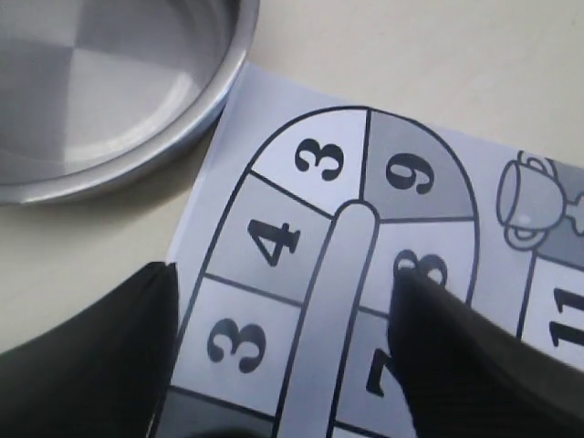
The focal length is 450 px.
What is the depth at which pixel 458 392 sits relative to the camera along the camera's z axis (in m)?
0.079

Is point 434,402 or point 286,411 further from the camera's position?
point 286,411

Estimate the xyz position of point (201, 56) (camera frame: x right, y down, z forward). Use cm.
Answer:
(-4.3, -6.8, 21.6)

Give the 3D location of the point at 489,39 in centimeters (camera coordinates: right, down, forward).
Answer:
(10.0, -8.0, 22.8)

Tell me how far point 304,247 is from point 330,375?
52mm

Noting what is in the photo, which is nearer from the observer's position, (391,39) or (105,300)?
(105,300)

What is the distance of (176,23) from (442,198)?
0.153 m

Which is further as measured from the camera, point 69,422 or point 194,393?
point 194,393

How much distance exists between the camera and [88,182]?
0.525 ft

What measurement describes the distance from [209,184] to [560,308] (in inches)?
6.26

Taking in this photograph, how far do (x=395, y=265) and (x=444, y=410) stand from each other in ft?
0.360

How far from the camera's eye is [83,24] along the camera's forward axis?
0.223 metres

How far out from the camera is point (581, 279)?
0.195 m

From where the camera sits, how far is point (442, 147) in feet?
0.689

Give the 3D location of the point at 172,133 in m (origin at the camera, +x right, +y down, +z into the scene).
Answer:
(-0.044, -0.024, 0.168)

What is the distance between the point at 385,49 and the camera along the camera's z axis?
0.225 m

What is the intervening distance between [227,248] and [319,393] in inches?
2.72

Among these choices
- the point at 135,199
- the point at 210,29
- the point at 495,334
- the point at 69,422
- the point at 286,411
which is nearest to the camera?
the point at 69,422

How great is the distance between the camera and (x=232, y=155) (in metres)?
0.205

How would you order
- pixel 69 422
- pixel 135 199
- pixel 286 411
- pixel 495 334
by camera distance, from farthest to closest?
pixel 135 199, pixel 286 411, pixel 495 334, pixel 69 422

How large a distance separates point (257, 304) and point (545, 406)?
138mm

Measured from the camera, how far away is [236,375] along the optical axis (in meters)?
0.179

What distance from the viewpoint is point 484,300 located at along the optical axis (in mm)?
191
